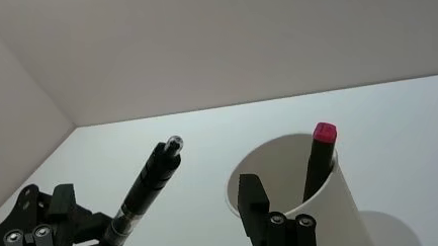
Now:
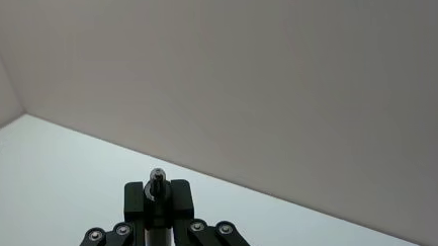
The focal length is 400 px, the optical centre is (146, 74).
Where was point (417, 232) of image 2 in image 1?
out of view
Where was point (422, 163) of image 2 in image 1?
out of view
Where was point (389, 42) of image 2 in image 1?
out of view
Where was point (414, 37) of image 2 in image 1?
out of view
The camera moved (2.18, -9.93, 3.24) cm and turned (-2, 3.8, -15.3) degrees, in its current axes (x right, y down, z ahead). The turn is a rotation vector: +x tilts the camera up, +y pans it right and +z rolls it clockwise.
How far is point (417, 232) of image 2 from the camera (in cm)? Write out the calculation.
Match in image 1: out of view, so can't triangulate
Depth ≈ 39.5 cm
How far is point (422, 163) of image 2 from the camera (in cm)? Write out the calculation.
Match in image 1: out of view, so can't triangulate
Depth ≈ 35.8 cm
